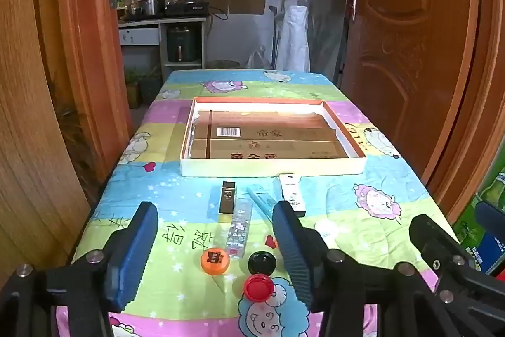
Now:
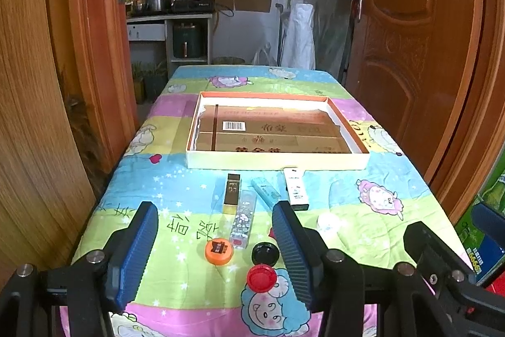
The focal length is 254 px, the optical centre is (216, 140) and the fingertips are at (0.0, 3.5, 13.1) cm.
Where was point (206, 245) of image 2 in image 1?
[201, 255]
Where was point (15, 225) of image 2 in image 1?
[8, 237]
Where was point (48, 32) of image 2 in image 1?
[38, 39]
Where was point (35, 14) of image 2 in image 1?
[24, 22]
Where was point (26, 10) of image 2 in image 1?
[15, 18]
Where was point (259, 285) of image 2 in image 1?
[256, 295]
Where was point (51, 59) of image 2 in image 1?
[41, 66]
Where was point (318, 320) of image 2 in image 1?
[317, 327]
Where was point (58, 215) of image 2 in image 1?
[52, 226]
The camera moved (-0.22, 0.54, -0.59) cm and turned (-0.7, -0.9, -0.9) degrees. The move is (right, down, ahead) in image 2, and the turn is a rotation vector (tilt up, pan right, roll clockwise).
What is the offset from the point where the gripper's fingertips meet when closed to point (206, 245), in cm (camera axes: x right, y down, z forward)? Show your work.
Same point in image 1: (201, 255)
Lens distortion: small
Corrected for the turn = (201, 255) rotated by (0.7, 0.9, 0.9) degrees = (203, 251)
Disparity in y = 251 - 245 = 6 px, too small to triangulate
Estimated depth ≈ 26.0 cm
Right of the camera ≈ -1.1 cm
Down from the camera ≈ 11.4 cm
From the fingertips = (right, down, depth) - fingertips = (-1.1, 11.4, 26.0) - (0.0, 3.5, 13.1) = (-1.1, 7.9, 12.9) cm
Would the fingertips close on that exact spot? no
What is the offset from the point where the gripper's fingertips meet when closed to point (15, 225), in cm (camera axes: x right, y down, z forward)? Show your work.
Same point in image 1: (8, 237)
Lens distortion: too large to triangulate
Estimated depth ≈ 17.8 cm
Right of the camera ≈ -19.5 cm
Down from the camera ≈ 8.2 cm
From the fingertips = (right, down, depth) - fingertips = (-19.5, 8.2, 17.8) - (0.0, 3.5, 13.1) = (-19.5, 4.7, 4.7) cm
Would the fingertips close on that exact spot? no
